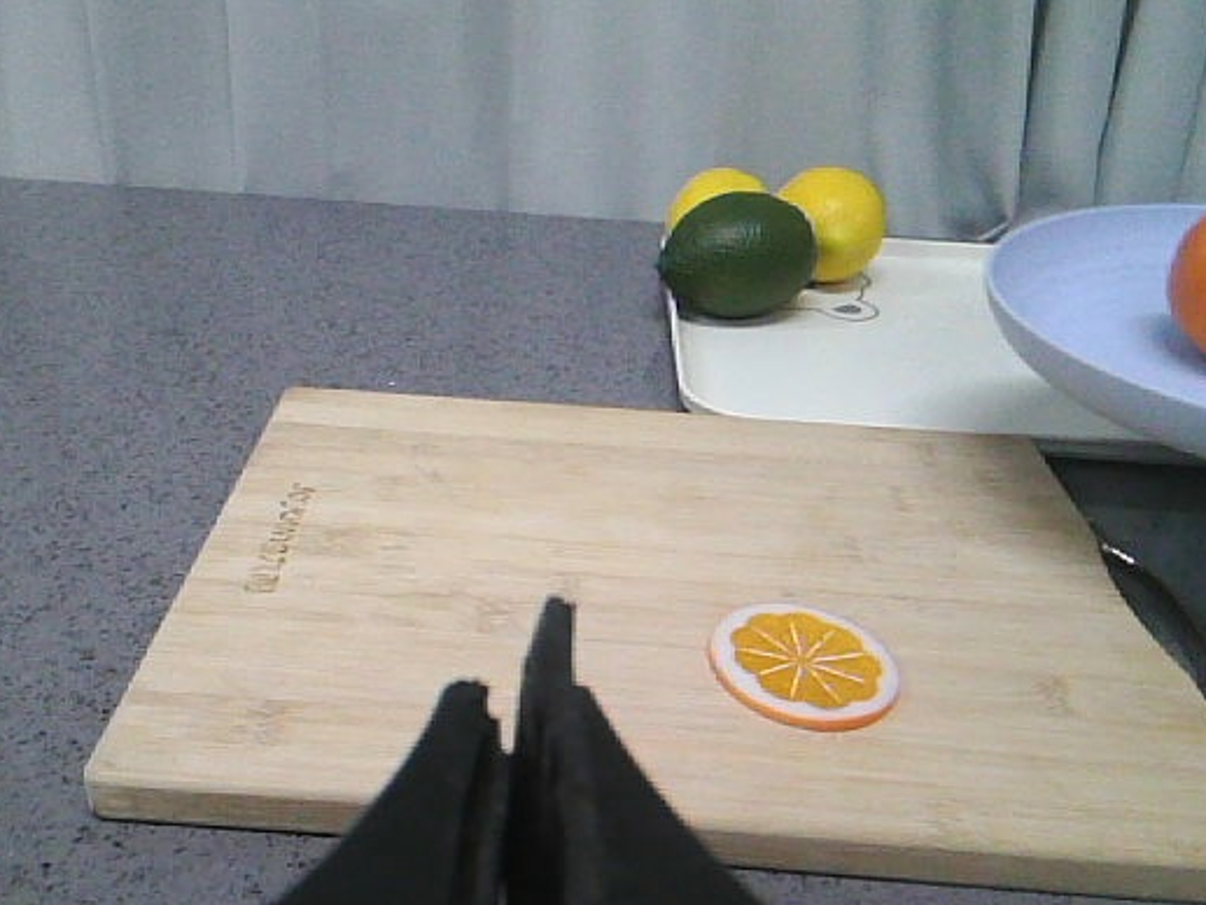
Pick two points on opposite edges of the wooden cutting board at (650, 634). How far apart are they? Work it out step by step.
Actual span ≈ 32.6 cm
Edges: (177, 598), (1184, 675)
Span in pixels = √((1184 - 177)² + (675 - 598)²) = 1010 px
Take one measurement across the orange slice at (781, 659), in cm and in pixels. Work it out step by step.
Actual span ≈ 5.8 cm
Edges: (711, 636), (895, 697)
Span in pixels = √((895 - 711)² + (697 - 636)²) = 194 px
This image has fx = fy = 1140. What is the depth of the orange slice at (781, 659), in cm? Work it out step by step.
Depth = focal length · actual span / span in pixels = 1140 · 5.8 / 194 = 34.1 cm
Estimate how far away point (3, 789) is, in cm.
32.4
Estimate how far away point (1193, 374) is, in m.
0.441
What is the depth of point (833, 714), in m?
0.338
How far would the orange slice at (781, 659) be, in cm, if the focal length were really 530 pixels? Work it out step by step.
Depth = focal length · actual span / span in pixels = 530 · 5.8 / 194 = 15.8 cm
